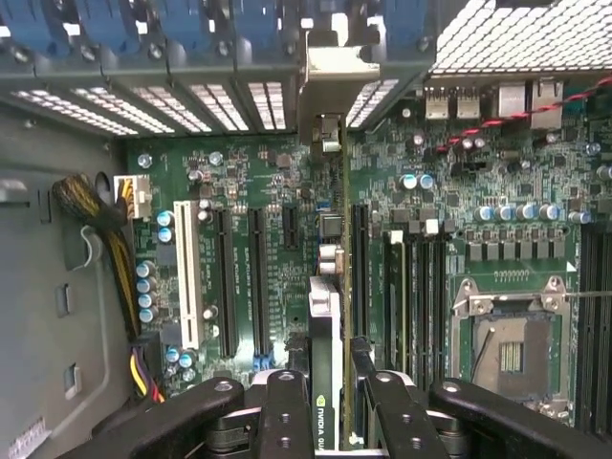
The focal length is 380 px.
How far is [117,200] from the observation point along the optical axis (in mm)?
185

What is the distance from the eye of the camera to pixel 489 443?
0.292 ft

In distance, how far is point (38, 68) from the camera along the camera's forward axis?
113 millimetres

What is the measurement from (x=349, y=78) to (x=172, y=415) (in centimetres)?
10.4

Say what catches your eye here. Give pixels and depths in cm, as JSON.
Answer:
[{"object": "green motherboard", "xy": [250, 172], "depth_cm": 22.5}, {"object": "gpu", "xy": [323, 402], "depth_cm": 13.2}]

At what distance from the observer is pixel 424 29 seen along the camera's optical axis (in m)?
0.11

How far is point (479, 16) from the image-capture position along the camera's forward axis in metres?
0.13

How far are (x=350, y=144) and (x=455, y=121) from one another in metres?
0.06

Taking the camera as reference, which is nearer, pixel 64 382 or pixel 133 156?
pixel 64 382

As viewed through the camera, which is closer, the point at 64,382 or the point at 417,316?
the point at 64,382

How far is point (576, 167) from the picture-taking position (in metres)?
0.23

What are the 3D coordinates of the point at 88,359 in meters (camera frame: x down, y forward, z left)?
(0.063, 0.187, 0.109)

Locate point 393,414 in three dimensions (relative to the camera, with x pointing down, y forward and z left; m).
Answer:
(0.041, 0.086, -0.020)

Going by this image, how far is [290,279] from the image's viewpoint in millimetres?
231

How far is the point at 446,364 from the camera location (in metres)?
0.24

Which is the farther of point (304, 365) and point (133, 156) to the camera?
point (133, 156)

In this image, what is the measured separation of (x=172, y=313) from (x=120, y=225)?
0.247ft

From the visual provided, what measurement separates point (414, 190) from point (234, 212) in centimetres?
11.0
